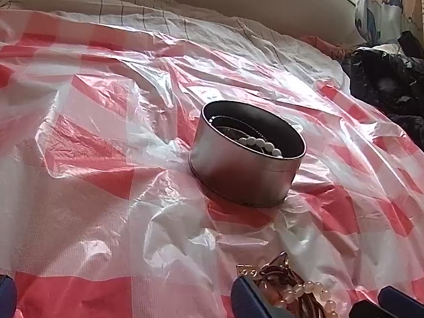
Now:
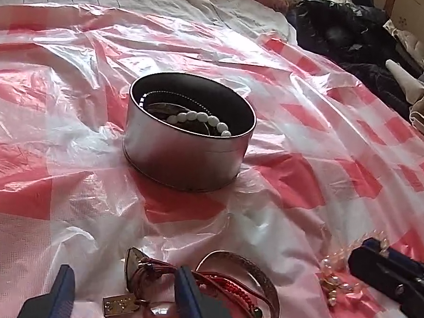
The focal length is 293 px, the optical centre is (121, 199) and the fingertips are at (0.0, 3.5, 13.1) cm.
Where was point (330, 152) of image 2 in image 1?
[369, 191]
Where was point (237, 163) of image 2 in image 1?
[285, 188]
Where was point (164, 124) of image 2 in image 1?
[230, 141]
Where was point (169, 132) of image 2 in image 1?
[233, 149]
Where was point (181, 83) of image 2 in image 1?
[244, 112]
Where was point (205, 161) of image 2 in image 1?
[261, 179]
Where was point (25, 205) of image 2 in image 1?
[111, 185]
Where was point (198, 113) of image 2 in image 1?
[257, 139]
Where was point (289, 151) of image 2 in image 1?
[333, 183]
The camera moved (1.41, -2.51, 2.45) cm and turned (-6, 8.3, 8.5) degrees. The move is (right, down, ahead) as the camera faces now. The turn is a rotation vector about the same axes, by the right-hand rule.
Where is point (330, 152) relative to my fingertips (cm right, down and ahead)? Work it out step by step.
Same point in image 1: (369, 191)
Lens distortion: too large to triangulate
Depth: about 25.0 cm
Right of the camera: about 22.1 cm
Down from the camera: about -4.9 cm
Offset = (right, down, depth) - fingertips = (22.1, -4.9, 25.0) - (0.0, 3.5, 13.1) = (22.1, -8.4, 11.9) cm
Would the fingertips close on that exact spot? no
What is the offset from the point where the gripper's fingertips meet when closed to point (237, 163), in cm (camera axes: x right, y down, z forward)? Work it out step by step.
Same point in image 1: (285, 188)
Lens distortion: too large to triangulate
Depth: about 19.5 cm
Right of the camera: about 8.1 cm
Down from the camera: about -2.5 cm
Offset = (right, down, depth) - fingertips = (8.1, -2.5, 19.5) - (0.0, 3.5, 13.1) = (8.1, -6.0, 6.4) cm
Would the fingertips close on that exact spot? no
